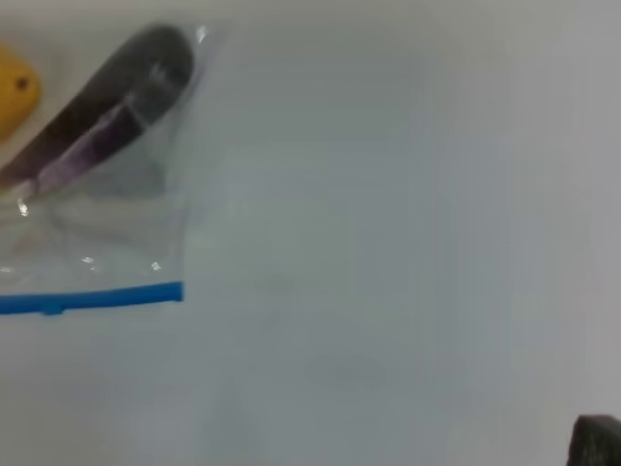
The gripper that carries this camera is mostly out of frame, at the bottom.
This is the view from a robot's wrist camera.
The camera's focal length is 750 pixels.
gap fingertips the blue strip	36.2 cm
